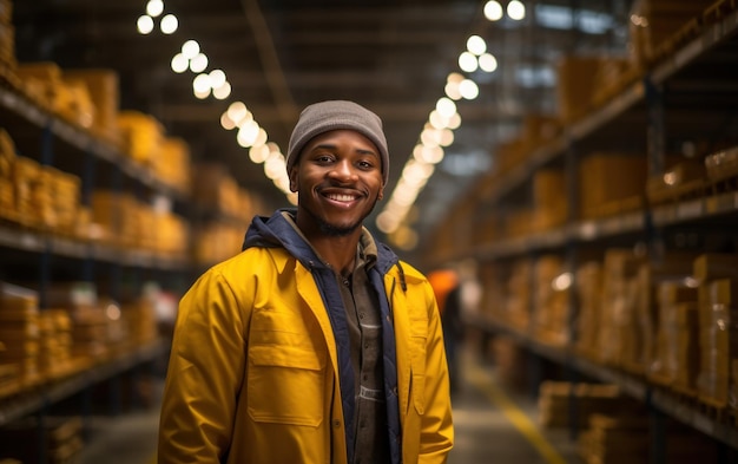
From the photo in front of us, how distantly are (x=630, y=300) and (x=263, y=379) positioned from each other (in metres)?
4.82

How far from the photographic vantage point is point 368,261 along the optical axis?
3.25 m

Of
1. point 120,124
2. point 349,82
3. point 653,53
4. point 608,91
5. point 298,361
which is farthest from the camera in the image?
point 349,82

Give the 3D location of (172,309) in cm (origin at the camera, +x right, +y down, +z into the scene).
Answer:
(-316, 125, 1472)

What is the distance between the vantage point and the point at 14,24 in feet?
46.0

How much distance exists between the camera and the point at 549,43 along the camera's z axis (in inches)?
642

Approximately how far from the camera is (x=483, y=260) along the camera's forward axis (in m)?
18.5

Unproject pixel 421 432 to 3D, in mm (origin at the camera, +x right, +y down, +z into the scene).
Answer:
(189, 723, 3299)

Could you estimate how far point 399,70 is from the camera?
19250mm

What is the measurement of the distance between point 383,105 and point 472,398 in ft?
31.1

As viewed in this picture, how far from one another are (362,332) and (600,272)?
19.5ft

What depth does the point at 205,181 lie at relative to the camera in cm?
1845

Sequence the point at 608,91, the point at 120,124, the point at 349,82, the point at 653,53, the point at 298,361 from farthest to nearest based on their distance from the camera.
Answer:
1. the point at 349,82
2. the point at 120,124
3. the point at 608,91
4. the point at 653,53
5. the point at 298,361

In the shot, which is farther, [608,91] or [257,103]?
[257,103]

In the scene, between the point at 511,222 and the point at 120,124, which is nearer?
the point at 120,124

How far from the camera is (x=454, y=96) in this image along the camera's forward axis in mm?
13266

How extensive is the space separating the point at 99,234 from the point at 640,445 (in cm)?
568

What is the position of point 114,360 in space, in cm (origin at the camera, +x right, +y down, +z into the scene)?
(-278, 141, 1002)

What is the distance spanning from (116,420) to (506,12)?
6513mm

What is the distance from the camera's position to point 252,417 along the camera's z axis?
2.88 m

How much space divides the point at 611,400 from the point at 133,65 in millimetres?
9947

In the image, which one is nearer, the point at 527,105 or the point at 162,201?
the point at 162,201

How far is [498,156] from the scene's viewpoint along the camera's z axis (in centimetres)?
1586
